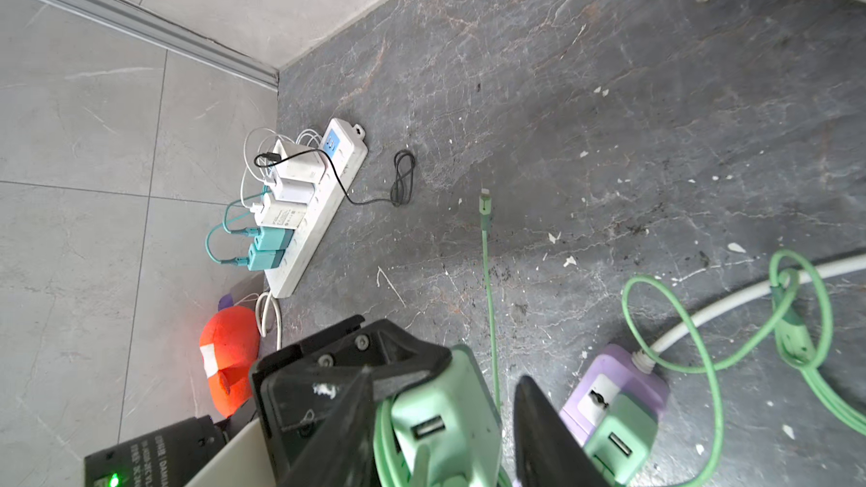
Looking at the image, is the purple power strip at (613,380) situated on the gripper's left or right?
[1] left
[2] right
[2]
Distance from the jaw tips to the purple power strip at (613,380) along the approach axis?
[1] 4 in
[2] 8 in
[1]
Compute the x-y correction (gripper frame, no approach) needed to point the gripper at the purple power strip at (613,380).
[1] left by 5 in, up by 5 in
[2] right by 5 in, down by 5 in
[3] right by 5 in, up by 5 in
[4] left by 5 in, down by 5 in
[2]
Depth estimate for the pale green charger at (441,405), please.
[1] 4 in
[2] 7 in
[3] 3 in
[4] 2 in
[1]
